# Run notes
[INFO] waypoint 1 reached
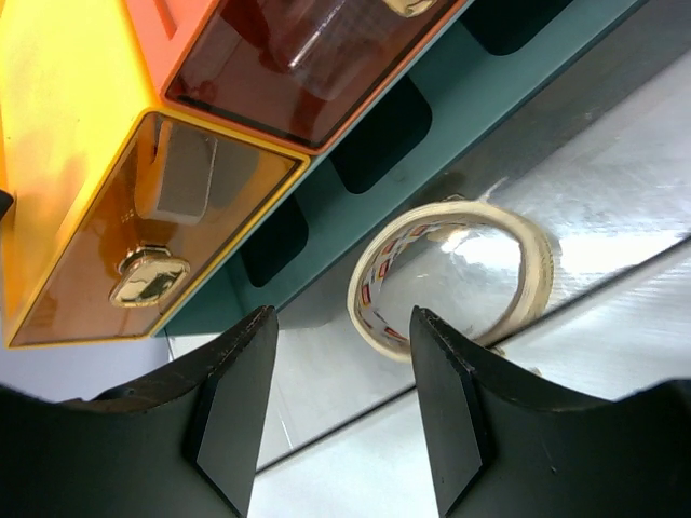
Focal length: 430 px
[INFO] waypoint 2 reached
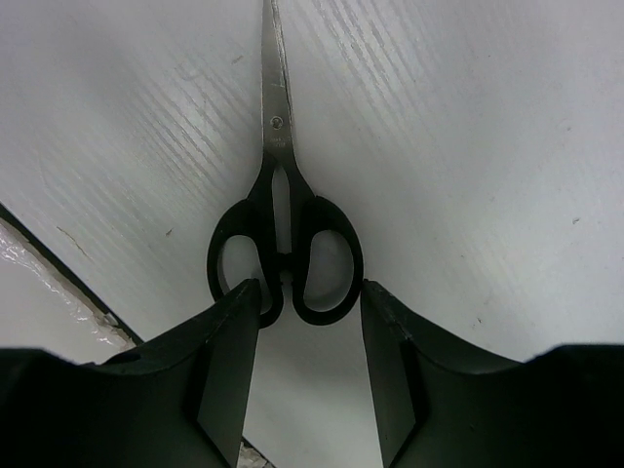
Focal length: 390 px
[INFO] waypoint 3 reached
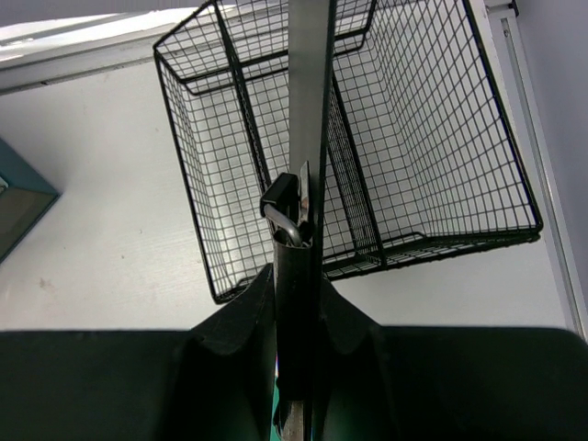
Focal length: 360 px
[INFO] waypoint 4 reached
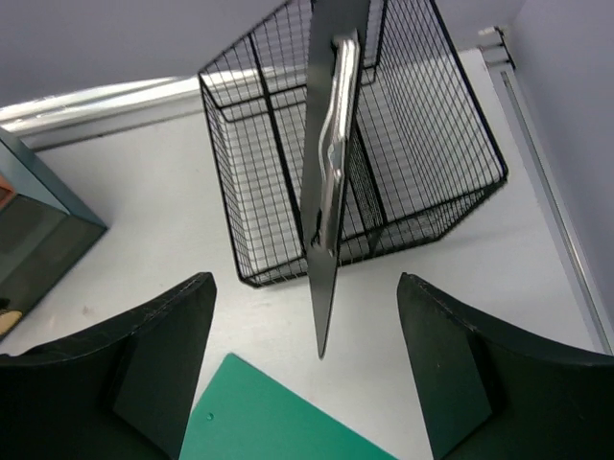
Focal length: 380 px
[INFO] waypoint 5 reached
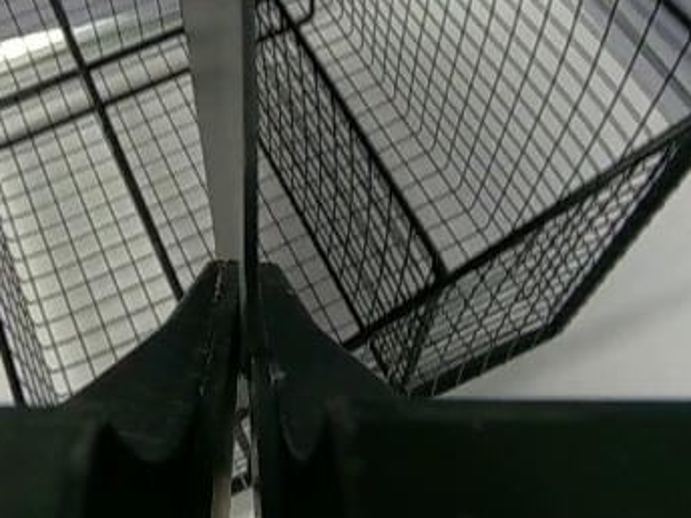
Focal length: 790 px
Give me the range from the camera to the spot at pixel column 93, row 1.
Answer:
0.484 m.
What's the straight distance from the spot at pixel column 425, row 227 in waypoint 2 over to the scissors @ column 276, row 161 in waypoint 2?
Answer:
0.062 m.
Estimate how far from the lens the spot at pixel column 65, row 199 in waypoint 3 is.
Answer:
0.464 m.
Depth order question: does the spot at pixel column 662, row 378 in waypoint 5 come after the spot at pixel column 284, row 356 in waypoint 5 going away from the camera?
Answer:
Yes.
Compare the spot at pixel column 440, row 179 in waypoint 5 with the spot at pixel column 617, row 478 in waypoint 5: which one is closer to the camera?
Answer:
The spot at pixel column 617, row 478 in waypoint 5.
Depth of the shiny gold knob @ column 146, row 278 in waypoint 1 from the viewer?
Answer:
0.194 m.
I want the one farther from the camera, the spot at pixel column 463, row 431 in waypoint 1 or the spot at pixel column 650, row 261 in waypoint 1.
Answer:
The spot at pixel column 650, row 261 in waypoint 1.
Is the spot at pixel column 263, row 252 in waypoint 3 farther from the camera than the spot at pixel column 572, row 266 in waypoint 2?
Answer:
Yes.
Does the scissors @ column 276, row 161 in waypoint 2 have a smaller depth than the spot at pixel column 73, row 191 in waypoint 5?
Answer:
Yes.
